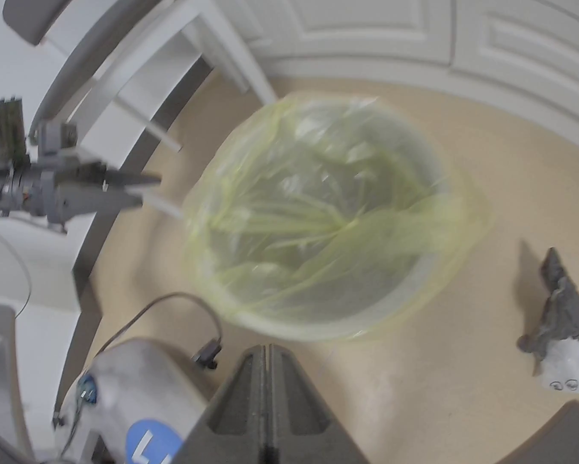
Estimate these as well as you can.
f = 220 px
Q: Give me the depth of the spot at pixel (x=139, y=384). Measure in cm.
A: Approximately 17.4 cm.
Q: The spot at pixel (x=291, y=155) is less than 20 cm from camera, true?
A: No.
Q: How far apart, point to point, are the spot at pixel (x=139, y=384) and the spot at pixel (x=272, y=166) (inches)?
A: My estimate is 11.2 in.
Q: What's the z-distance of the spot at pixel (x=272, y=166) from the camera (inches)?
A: I'd say 9.8 in.
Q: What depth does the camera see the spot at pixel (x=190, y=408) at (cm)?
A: 16.8 cm from the camera.
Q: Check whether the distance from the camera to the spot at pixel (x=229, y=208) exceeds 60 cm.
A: No.
